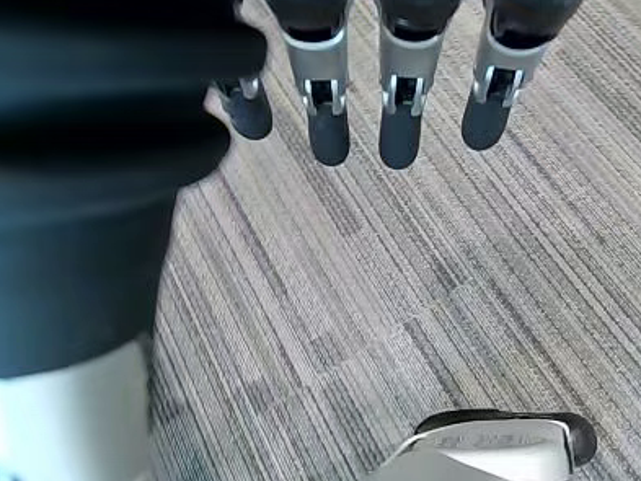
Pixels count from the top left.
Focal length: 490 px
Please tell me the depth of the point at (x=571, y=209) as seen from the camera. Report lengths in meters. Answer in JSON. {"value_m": 0.547}
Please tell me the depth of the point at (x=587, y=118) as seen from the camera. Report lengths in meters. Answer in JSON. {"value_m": 0.589}
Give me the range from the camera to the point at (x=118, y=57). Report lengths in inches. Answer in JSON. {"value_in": 2.5}
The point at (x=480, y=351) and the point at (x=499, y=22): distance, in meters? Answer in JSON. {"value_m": 0.447}
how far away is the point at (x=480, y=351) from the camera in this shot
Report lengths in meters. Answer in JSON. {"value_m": 0.507}
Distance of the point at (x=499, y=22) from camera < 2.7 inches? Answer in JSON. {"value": false}
